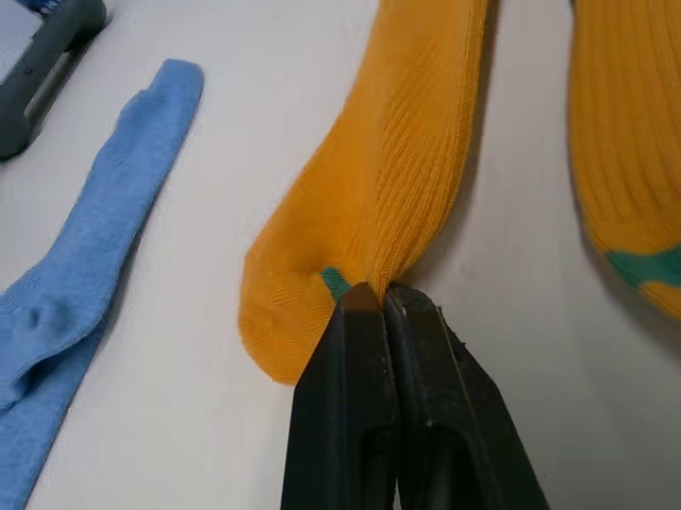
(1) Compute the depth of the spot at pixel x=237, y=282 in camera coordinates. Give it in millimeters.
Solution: 154 mm
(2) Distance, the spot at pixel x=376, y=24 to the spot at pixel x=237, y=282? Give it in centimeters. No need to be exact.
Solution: 10 cm
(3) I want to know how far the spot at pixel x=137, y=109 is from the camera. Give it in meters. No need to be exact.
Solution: 0.27 m
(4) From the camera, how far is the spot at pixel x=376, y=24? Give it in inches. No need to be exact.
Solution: 6 in
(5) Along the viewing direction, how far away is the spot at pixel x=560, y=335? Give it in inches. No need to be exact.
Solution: 3 in
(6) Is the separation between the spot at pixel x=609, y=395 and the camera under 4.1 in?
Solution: Yep
